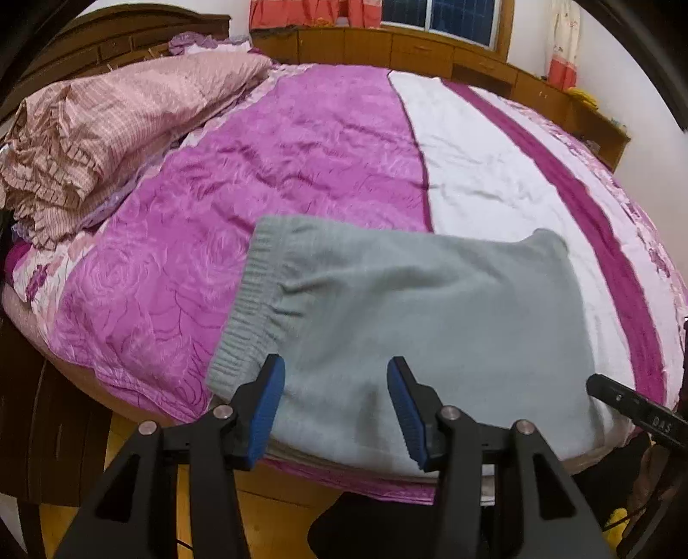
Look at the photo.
Q1. Which is farther away in this picture, the spot at column 234, row 260 or the spot at column 387, row 405? Reply in plain English.
A1. The spot at column 234, row 260 is further away.

Q2. Give me the direct distance from the spot at column 537, row 313 to the spot at column 387, row 405. Reply in plain English.
A2. Estimated: 5.9 inches.

Q3. Estimate the distance between the camera and the spot at column 409, row 397. Reply in plain English.
A3. Around 3.5 inches.

Q4. camera to the spot at column 537, row 313 distance pls
Reply in plain English.
A4. It's 6.7 inches away.

Q5. what depth is the spot at column 235, row 428 at
Reply in plain English.
A5. I'd estimate 2.8 inches.

Q6. State how much farther from the camera the spot at column 154, row 117 is than the spot at column 463, row 401. Reply in plain English.
A6. 5.7 inches, approximately.

